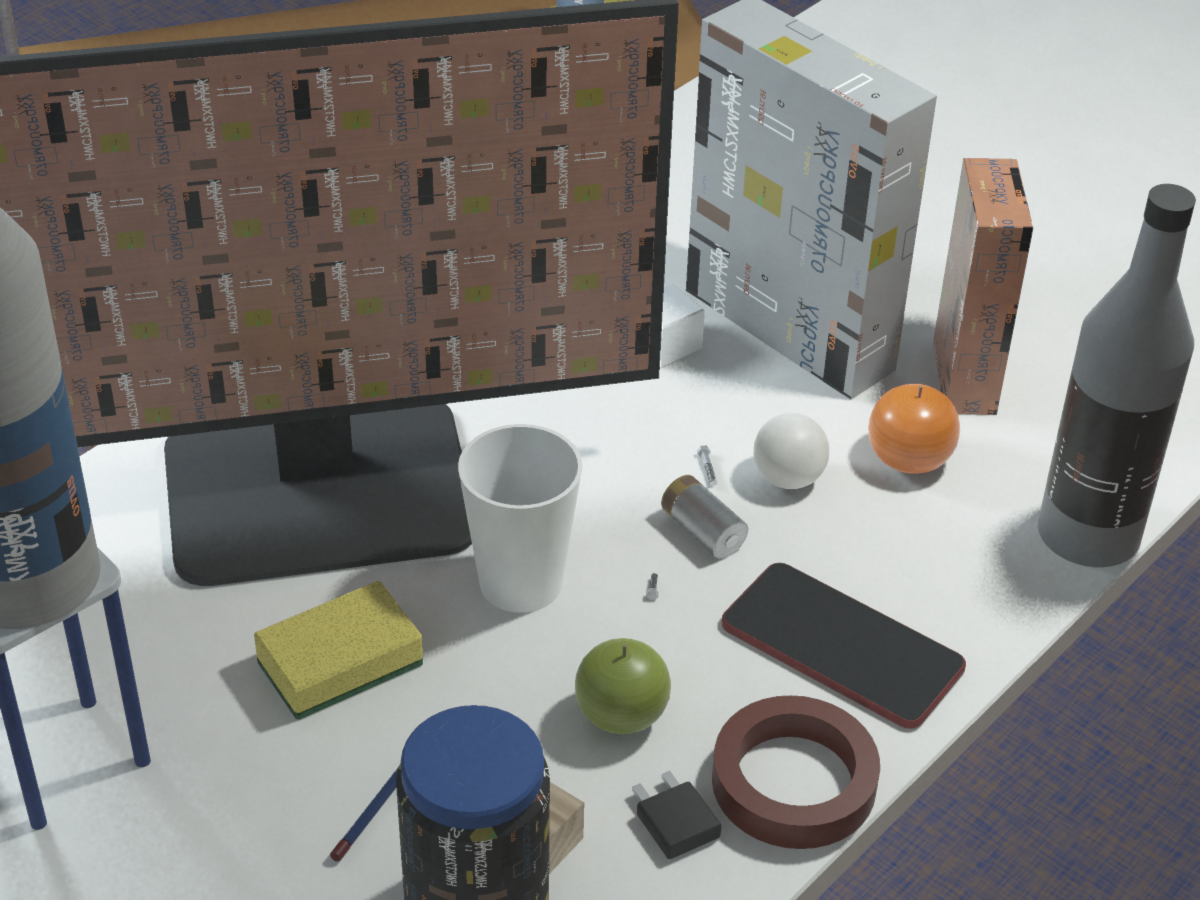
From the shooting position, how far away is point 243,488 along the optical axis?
156.6cm

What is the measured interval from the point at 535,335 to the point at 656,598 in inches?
8.11

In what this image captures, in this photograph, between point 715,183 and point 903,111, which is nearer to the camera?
point 903,111

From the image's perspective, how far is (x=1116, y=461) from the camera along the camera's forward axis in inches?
57.80

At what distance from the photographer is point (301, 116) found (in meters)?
1.353

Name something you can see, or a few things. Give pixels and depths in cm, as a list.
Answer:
- sponge (338,649): 142.4 cm
- ball (791,450): 155.3 cm

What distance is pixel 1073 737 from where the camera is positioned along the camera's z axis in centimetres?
239.1

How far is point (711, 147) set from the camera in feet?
5.422

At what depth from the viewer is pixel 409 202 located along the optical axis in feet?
4.643

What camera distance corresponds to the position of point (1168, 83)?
6.615 ft

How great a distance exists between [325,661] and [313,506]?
17.3 centimetres

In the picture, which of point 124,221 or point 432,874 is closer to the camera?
point 432,874

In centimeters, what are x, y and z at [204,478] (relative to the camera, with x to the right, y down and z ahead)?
(-29.3, 2.1, 157.3)

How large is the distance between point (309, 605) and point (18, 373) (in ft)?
1.354

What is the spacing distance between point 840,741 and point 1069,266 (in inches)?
23.14

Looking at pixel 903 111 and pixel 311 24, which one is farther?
pixel 311 24

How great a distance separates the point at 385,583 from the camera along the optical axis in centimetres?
151.2

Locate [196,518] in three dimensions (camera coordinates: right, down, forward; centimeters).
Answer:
(-29.3, 5.0, 154.2)
